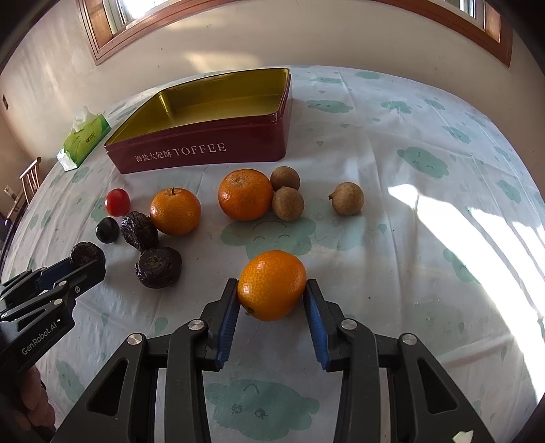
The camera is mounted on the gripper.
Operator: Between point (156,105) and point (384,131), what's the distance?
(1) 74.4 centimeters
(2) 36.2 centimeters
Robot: (2)
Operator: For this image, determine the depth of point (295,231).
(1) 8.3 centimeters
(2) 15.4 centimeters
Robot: (2)
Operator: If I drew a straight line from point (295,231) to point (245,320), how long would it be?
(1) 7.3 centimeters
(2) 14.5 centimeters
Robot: (1)
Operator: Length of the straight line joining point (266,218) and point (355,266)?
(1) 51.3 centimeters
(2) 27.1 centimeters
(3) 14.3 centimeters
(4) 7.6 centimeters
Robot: (4)
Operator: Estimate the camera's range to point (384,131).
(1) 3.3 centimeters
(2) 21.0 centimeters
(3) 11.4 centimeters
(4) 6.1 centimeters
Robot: (2)
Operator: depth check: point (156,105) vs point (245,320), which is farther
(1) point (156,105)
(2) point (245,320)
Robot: (1)
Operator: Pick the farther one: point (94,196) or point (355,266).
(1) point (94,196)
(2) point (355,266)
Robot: (1)
